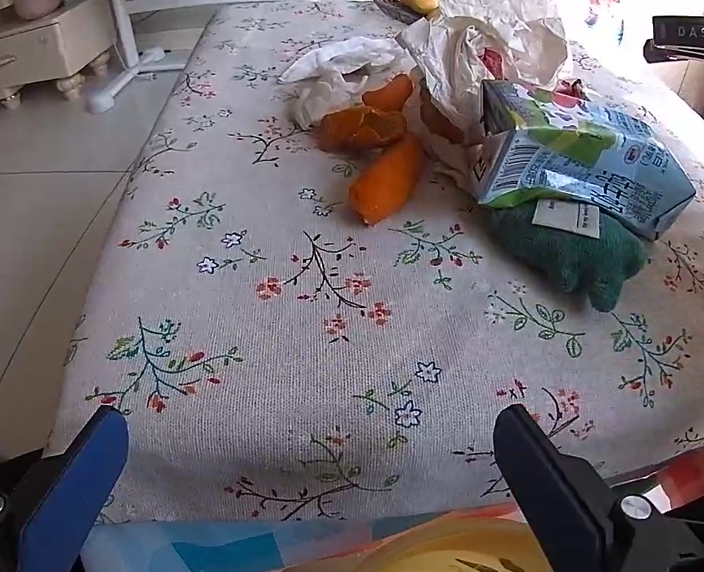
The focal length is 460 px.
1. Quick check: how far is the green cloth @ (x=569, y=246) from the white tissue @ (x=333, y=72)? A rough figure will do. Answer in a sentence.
The real-world distance between the green cloth @ (x=569, y=246) and the white tissue @ (x=333, y=72) is approximately 19 centimetres.
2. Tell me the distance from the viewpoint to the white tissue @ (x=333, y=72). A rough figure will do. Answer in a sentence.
In camera coordinates, the white tissue @ (x=333, y=72) has a depth of 27 centimetres.
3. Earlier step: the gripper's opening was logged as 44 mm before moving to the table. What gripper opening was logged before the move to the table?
The gripper's opening was logged as 44 mm.
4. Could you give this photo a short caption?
Peels and packaging on a tablecloth
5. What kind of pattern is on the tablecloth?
Sprigs of flowers and leaves
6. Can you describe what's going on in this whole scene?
A table covered with a floral cloth holds orange peels, crumpled white paper, a drink carton and a dark green fabric item. Two dark gripper fingers reach in from the bottom corners, and part of something yellow shows at the bottom edge. A tiled floor and a pale piece of furniture are visible to the left.
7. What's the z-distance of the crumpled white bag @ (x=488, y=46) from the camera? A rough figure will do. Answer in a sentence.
The crumpled white bag @ (x=488, y=46) sits 21 centimetres from the camera.
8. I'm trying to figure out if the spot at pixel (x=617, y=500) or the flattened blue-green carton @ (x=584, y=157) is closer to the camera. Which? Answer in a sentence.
Checking the spot at pixel (x=617, y=500) against the flattened blue-green carton @ (x=584, y=157), the one with less depth is the spot at pixel (x=617, y=500).
